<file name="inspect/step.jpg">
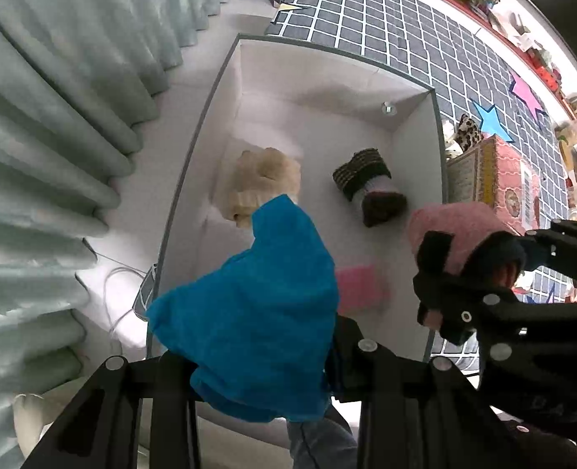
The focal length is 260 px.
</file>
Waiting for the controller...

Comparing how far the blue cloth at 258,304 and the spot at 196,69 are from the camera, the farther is the spot at 196,69.
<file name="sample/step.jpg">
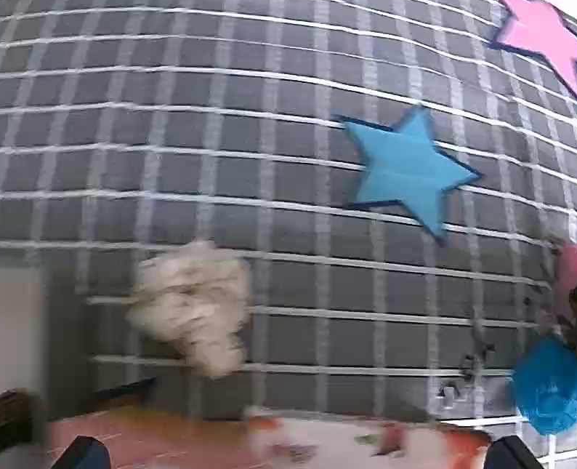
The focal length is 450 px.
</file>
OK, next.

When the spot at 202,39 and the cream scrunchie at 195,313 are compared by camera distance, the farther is the spot at 202,39.
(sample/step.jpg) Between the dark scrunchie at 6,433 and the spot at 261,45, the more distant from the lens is the spot at 261,45.
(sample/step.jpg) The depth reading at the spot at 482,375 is 30.8 centimeters.
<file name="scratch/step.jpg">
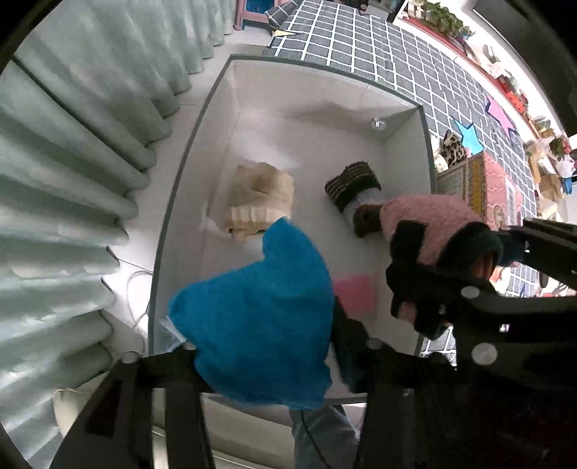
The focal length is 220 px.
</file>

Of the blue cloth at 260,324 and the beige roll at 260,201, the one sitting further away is the beige roll.
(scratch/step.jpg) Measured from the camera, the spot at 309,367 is 8.3 centimeters away.
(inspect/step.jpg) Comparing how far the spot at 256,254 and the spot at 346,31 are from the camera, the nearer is the spot at 256,254.
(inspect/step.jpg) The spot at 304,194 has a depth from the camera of 26.2 centimeters.
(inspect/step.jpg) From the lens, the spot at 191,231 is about 20.1 centimeters away.
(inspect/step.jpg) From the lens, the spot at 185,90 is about 83.1 centimeters away.
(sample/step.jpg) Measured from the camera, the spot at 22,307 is 26.3 centimeters away.
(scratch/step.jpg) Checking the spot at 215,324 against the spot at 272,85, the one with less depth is the spot at 215,324.
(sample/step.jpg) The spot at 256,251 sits 30.9 centimeters from the camera.
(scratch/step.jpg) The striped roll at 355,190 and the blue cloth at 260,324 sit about 16.1 centimeters from each other.
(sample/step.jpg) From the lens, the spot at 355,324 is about 30.5 centimeters away.
